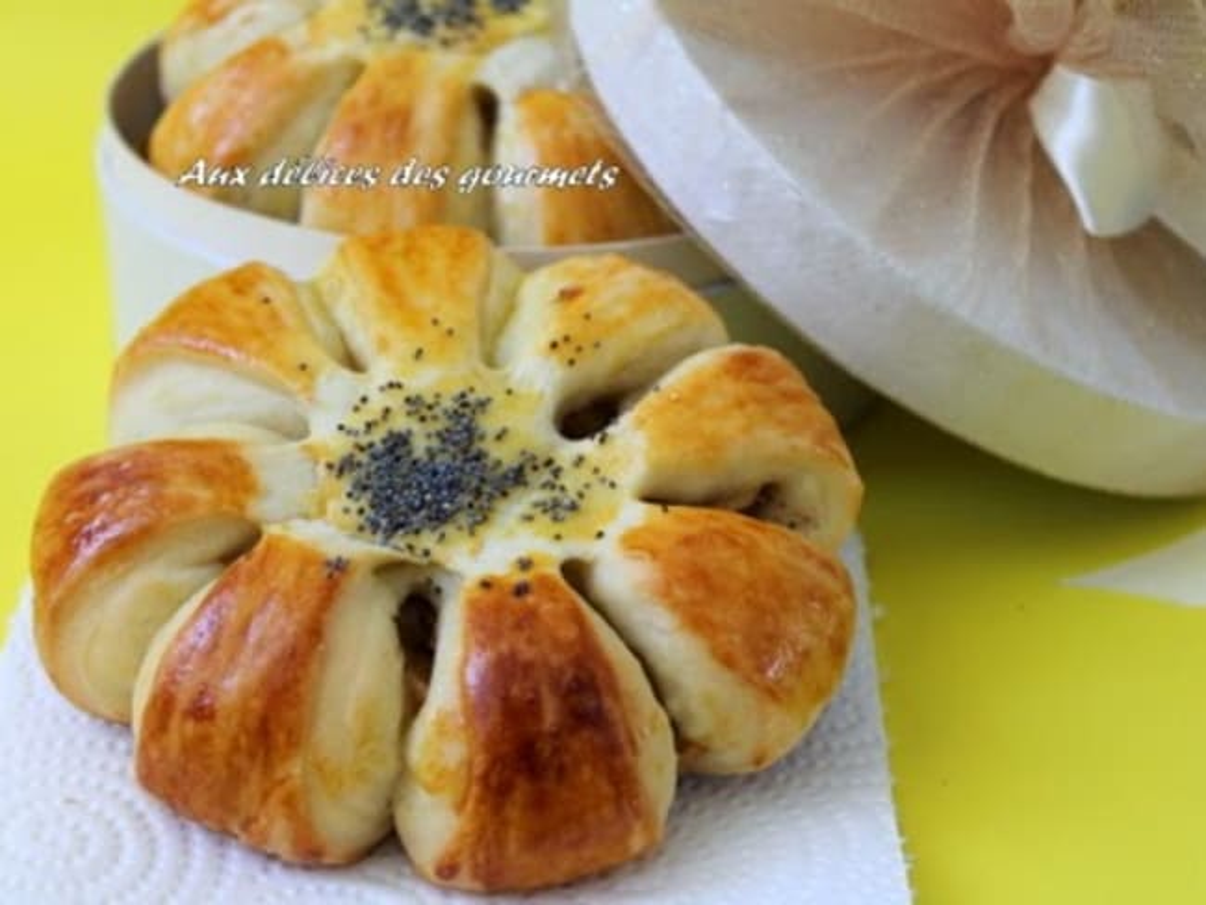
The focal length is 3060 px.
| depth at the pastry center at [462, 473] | 46.5 centimetres |
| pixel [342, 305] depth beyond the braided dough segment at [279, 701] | 6.9 centimetres |
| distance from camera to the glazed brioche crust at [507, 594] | 44.2 centimetres |
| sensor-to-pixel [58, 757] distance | 46.0 centimetres |
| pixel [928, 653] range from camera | 51.0 centimetres |
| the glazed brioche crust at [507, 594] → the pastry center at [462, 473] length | 3.0 centimetres |
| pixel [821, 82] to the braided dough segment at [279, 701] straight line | 15.7 centimetres |
